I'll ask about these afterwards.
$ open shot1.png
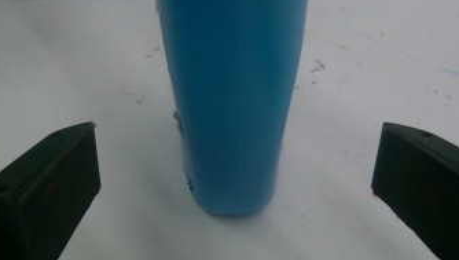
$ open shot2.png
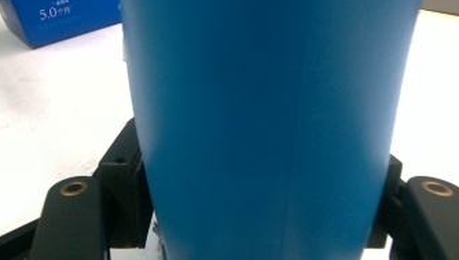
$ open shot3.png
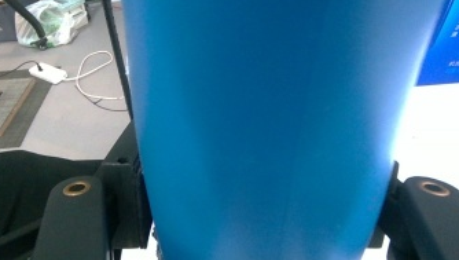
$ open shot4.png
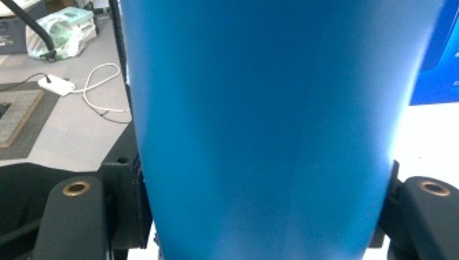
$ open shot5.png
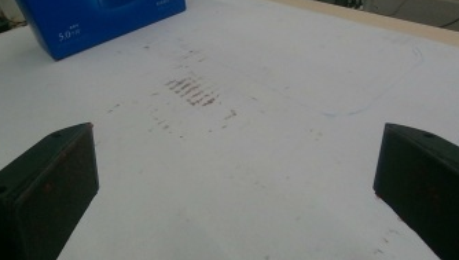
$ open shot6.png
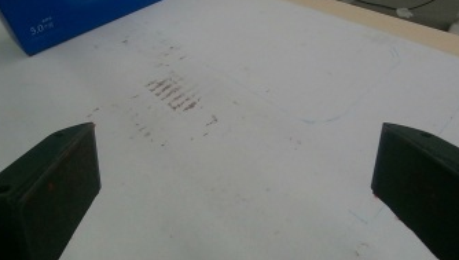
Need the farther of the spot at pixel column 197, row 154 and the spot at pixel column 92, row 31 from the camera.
the spot at pixel column 92, row 31
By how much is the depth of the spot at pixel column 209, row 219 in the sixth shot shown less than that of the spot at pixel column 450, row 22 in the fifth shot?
56.5 inches
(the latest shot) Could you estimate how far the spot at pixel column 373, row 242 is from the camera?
9.5 inches
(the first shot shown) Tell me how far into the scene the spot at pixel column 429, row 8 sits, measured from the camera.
13.4 inches
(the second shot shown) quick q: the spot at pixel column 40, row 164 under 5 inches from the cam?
no
